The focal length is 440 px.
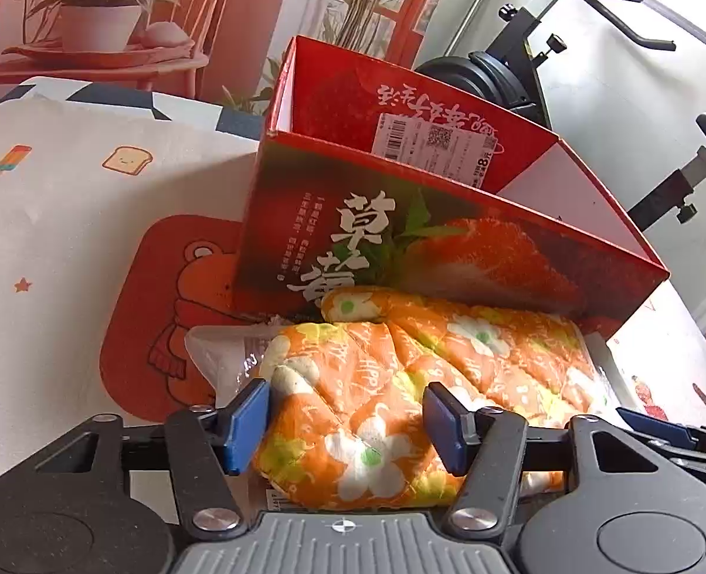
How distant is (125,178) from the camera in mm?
337

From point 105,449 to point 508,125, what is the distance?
18.19 inches

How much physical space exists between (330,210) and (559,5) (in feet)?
4.615

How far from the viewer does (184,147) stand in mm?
399

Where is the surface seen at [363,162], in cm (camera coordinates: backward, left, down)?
(-21.0, -0.5, -6.1)

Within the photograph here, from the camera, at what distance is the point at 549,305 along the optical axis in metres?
0.289

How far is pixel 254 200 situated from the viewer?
0.727 feet

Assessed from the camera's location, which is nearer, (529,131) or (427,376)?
(427,376)

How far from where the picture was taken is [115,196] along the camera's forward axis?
0.318 m

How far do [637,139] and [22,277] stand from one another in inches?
54.47

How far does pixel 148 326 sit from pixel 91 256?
0.248ft

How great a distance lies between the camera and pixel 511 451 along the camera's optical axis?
8.1cm

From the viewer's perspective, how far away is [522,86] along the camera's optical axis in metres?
1.030

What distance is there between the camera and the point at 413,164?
452mm

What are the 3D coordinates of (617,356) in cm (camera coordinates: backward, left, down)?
(-40.4, -28.3, 7.4)

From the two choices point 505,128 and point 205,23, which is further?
point 205,23

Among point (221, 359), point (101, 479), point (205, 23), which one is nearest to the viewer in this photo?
point (101, 479)

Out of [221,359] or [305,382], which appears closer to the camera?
[305,382]

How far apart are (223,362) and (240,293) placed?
8.7 cm

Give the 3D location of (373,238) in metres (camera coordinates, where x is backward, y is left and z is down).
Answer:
(-0.242, -0.011, -0.027)

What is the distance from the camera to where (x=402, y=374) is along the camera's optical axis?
0.583ft

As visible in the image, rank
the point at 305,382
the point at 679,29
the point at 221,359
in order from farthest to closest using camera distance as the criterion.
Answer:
the point at 679,29 → the point at 221,359 → the point at 305,382

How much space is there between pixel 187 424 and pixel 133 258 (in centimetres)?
23.0
